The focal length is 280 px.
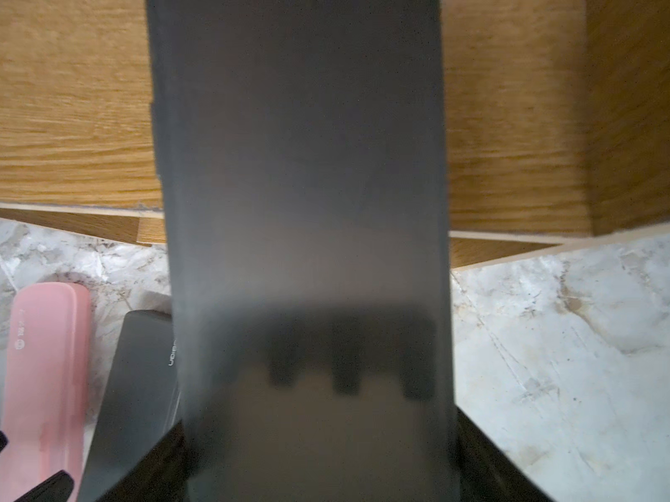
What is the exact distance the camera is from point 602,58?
100 mm

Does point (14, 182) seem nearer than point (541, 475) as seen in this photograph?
Yes

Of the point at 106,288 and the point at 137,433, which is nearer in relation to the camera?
the point at 137,433

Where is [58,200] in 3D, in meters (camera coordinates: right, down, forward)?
(-0.120, -0.021, 0.118)

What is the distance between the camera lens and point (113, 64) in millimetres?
125

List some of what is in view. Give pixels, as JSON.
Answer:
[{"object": "shelved black case", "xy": [304, 174]}]

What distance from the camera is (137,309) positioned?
289 millimetres

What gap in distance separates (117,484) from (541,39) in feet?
0.595

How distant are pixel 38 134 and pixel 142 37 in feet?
0.206

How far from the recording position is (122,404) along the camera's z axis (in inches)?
9.91

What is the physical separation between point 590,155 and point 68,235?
1.444ft

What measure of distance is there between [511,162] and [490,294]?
18.8cm

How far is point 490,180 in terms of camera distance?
0.104 metres

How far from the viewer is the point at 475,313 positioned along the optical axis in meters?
0.261

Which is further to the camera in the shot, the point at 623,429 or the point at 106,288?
the point at 106,288

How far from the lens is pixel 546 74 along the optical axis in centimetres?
10.7

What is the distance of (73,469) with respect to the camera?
0.263 metres

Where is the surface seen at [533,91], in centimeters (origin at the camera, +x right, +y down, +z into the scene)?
(7.3, -5.5, 10.6)
